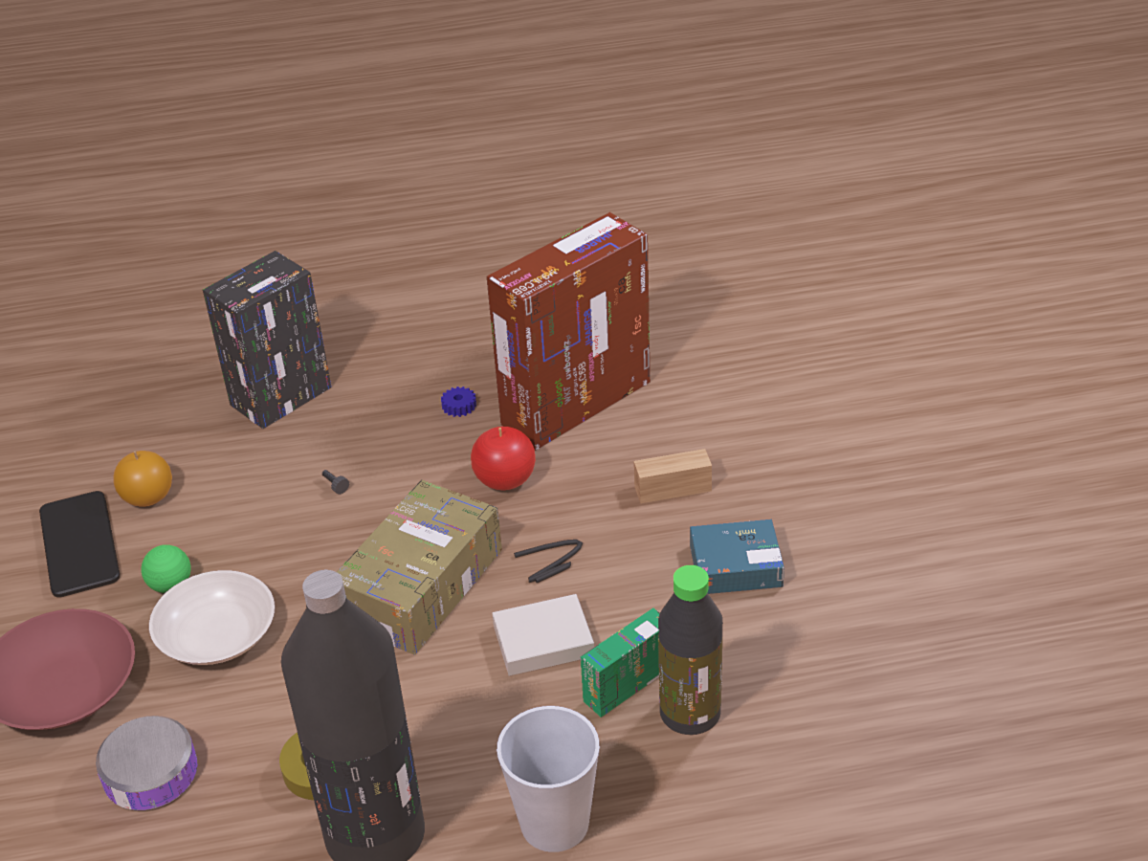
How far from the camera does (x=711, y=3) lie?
2578mm

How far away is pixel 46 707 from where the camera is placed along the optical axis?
153.2 centimetres

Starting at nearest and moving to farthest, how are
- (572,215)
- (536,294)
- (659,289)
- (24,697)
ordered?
(24,697) < (536,294) < (659,289) < (572,215)

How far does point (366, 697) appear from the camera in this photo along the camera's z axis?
124.1 centimetres

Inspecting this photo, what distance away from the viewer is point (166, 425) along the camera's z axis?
1.845 metres

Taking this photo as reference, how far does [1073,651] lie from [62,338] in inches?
48.37

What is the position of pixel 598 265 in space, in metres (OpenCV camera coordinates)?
(0.026, -0.173, 1.701)

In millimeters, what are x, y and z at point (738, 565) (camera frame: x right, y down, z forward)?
(162, 133, 1597)

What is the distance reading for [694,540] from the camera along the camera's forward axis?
1.626 metres

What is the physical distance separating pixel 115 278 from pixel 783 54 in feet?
3.425

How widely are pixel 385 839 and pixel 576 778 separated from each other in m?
0.175

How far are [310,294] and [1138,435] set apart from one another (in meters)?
0.919

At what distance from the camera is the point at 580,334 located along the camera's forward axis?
5.698ft

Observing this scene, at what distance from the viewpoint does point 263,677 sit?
1553mm

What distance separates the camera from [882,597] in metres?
1.596

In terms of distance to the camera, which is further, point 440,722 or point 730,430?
point 730,430

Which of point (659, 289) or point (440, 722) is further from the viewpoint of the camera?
point (659, 289)
